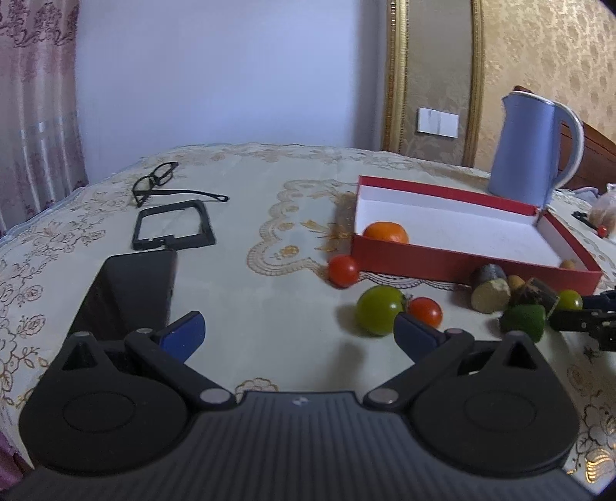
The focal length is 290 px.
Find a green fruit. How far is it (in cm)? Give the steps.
Location: (379, 305)
Edge pixels: (367, 330), (390, 287)
Span in the image = √((390 − 367)² + (330 − 287)²) = 49 px
True span ≈ 3.2 cm
Depth = focal length × true span ÷ span in the image = 290 × 3.2 ÷ 49 = 18.9 cm
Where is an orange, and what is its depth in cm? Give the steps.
Location: (381, 230)
Edge pixels: (365, 228), (407, 234)
Span in the image = √((407 − 365)² + (234 − 228)²) = 42 px
True span ≈ 4.0 cm
Depth = focal length × true span ÷ span in the image = 290 × 4.0 ÷ 42 = 27.6 cm
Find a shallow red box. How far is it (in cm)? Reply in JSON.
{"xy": [458, 230], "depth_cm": 33.2}
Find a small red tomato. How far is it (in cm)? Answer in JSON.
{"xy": [426, 310], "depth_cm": 17.8}
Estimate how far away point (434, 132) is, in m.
0.923
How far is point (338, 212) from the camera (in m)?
0.365
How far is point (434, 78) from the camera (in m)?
0.834
